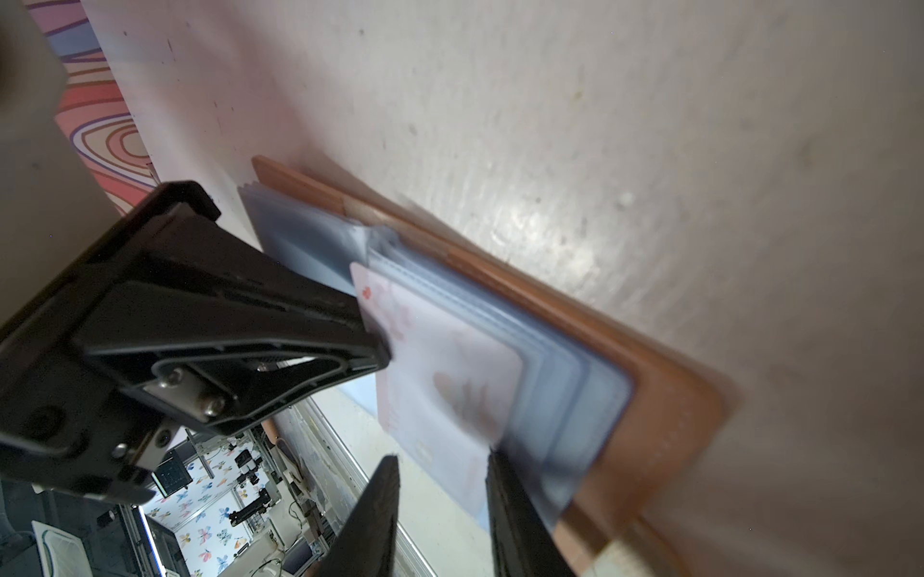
Determine how far the end effector tips are from the card holder near (664,400). Tell me briefly. -> From the fingertips, the distance to the card holder near (664,400) comes to 0.06 m.
